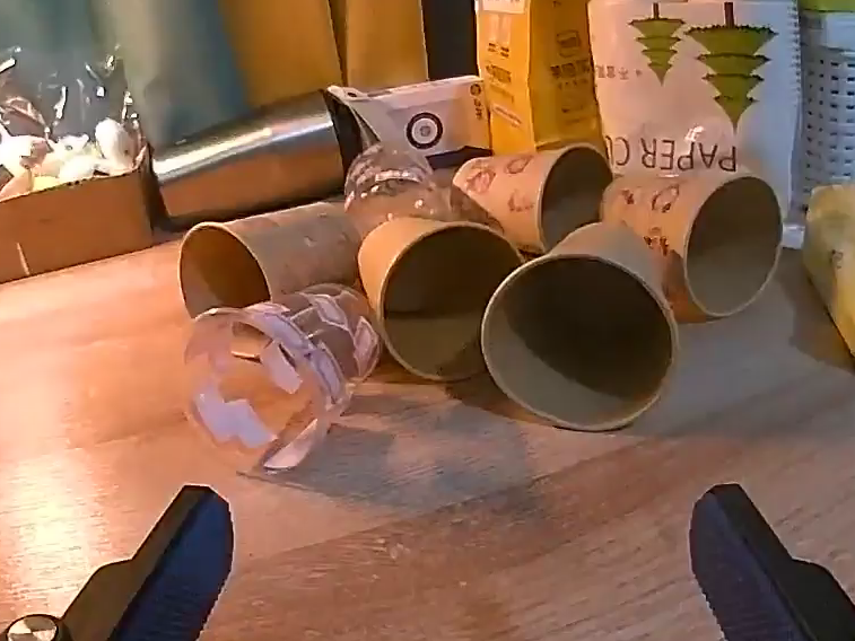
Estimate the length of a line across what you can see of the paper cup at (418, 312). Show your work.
Real span ≈ 7.0 cm
Edge pixels: (400, 364), (452, 222)
Span in pixels = √((452 − 400)² + (364 − 222)²) = 151 px
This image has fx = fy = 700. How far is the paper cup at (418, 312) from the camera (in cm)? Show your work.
Distance from the camera = focal length × real span / span in pixels = 700 × 7.0 / 151 = 32.5 cm
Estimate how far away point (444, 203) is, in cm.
41.2
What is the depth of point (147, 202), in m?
0.503
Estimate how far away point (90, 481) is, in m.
0.258
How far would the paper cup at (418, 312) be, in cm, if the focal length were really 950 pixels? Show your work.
Distance from the camera = focal length × real span / span in pixels = 950 × 7.0 / 151 = 44.0 cm
